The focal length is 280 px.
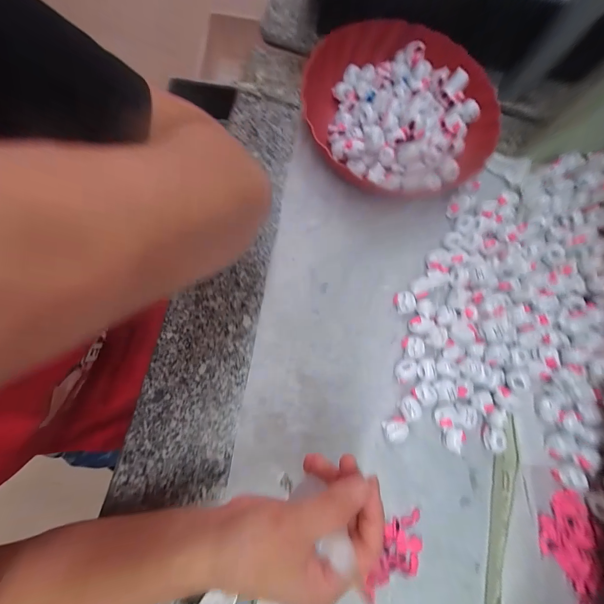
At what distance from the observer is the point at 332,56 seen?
13.84 inches

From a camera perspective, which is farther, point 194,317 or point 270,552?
point 194,317

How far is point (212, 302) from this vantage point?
1.035 feet

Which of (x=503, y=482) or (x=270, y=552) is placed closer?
(x=270, y=552)

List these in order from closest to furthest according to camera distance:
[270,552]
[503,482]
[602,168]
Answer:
[270,552], [503,482], [602,168]

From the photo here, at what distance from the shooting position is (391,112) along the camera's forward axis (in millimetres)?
339

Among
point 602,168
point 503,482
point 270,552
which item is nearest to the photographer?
point 270,552

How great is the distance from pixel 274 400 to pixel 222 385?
0.059 m

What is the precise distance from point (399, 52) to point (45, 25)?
16.14 inches

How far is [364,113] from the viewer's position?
34.4cm

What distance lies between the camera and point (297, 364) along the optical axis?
12.27 inches

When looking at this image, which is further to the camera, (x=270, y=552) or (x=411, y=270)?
(x=411, y=270)

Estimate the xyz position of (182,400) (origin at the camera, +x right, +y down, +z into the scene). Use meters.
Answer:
(-0.126, 0.104, 0.292)

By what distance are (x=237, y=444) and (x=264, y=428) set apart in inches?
1.20

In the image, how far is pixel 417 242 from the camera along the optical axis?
340 millimetres

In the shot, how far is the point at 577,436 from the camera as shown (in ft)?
0.949

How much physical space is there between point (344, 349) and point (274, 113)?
0.327m

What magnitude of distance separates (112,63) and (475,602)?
0.531 metres

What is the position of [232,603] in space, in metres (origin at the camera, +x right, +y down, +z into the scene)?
(-0.064, 0.278, 0.255)

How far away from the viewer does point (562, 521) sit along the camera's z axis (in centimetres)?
28.1

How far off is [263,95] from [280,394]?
0.397m

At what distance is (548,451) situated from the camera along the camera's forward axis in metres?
0.288

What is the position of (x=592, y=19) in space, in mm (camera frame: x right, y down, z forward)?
(318, -310, 302)
